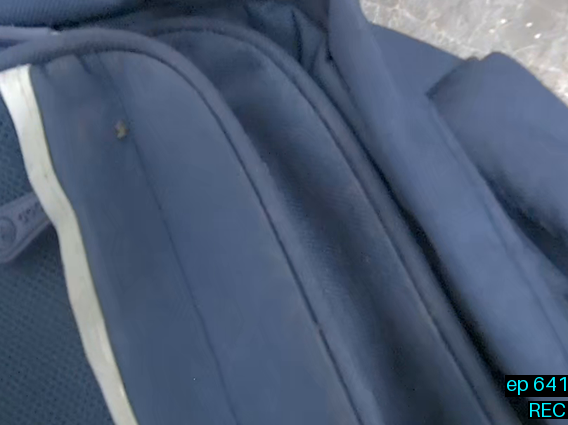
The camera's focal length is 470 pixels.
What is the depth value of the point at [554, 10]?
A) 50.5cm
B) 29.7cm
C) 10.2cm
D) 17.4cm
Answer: D)
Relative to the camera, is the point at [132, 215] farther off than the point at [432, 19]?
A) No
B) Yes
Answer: A)
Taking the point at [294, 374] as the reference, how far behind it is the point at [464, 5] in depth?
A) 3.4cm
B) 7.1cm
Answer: B)
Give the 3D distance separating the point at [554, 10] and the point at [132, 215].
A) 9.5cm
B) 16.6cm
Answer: B)
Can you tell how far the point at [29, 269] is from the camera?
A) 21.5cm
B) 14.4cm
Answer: B)
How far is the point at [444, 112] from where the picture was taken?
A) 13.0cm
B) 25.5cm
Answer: A)
